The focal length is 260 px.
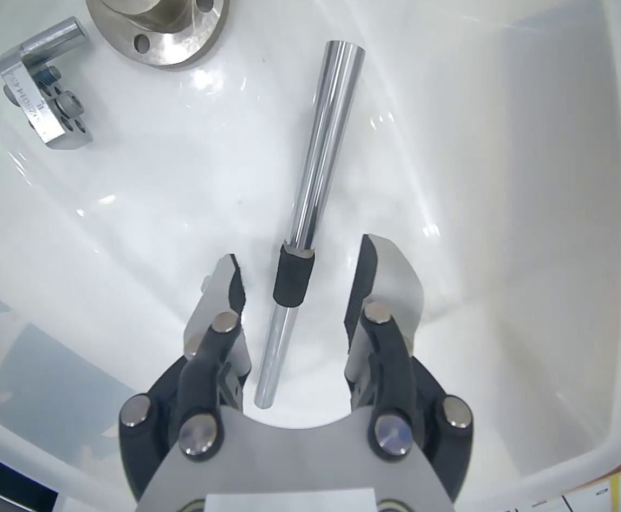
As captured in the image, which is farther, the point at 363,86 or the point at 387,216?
the point at 387,216

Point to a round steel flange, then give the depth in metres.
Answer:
(156, 7), 0.081 metres

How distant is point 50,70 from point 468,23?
17.8 cm

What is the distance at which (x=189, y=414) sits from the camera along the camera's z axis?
0.063 meters

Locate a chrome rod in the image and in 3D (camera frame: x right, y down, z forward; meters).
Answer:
[321,148], at (0.005, -0.047, 0.116)

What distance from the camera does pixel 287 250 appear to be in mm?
139

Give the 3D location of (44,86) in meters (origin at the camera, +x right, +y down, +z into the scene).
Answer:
(-0.108, -0.068, 0.094)

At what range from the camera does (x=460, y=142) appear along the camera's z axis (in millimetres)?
128

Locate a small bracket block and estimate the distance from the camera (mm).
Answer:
(46, 96), 93 mm

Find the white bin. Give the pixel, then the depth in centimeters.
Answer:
(538,175), 13.6 centimeters

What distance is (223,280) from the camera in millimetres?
108

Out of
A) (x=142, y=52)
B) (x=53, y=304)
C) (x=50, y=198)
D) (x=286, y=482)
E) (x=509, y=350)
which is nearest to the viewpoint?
(x=286, y=482)

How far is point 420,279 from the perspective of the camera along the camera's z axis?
0.553 feet

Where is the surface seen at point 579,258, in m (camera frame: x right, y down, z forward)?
(0.177, 0.003, 0.163)

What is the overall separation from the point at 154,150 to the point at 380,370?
14.0 centimetres

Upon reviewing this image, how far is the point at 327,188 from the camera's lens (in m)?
0.127

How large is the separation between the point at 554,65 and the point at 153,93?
0.623 ft

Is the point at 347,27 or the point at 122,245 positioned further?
the point at 122,245

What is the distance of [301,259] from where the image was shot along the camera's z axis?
140 mm

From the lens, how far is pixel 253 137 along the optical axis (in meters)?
0.125
